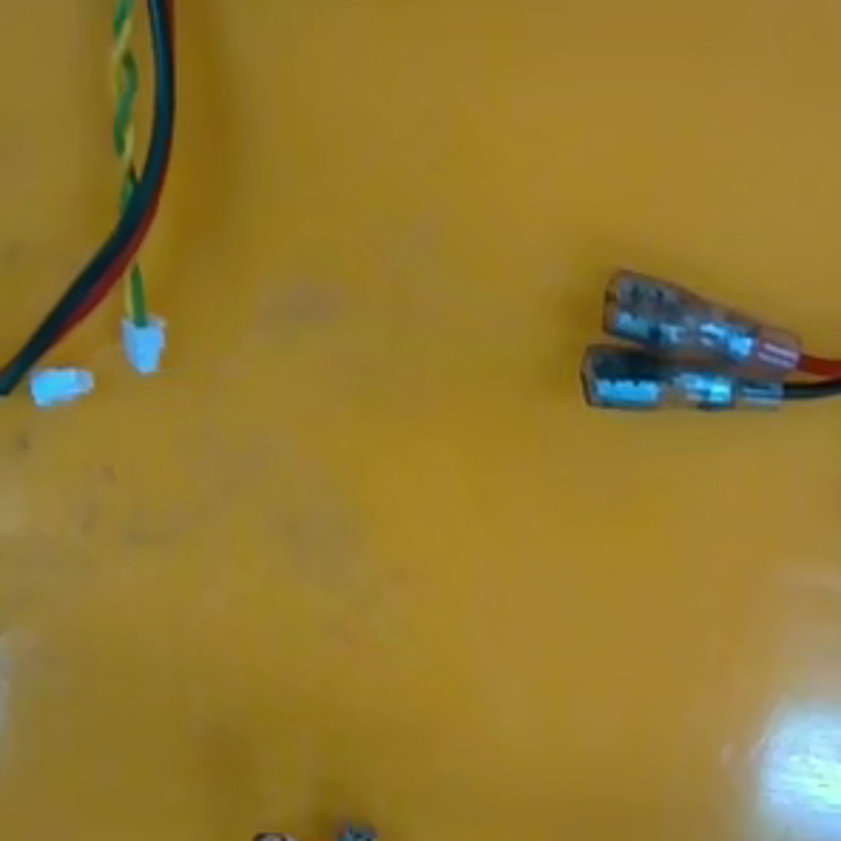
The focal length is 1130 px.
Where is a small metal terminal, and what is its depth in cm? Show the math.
Location: (603, 376)
Edge pixels: (583, 374), (783, 396)
Size in pixels = √((783 - 583)² + (396 - 374)²) = 201 px
Physical size ≈ 2.3 cm
Distance = focal length · physical size / size in pixels = 1130 · 2.3 / 201 = 12.9 cm
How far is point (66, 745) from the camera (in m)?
0.152
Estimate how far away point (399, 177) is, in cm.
12.0
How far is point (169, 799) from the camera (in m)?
0.156
